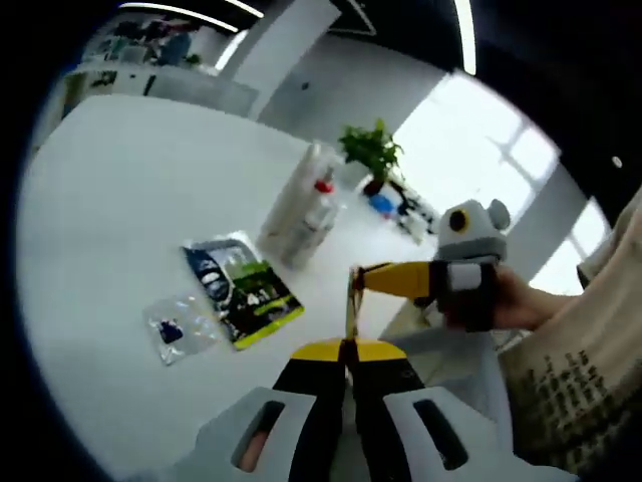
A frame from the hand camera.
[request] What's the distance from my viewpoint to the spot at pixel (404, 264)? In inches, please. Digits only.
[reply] 5.7
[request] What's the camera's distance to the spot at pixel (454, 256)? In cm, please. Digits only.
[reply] 21.1
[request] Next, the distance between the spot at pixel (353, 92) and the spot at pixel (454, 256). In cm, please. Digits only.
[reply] 292.3
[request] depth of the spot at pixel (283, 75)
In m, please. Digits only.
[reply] 1.992
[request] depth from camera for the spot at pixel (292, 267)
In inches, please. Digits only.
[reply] 13.2
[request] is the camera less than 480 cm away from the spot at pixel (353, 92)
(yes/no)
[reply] yes
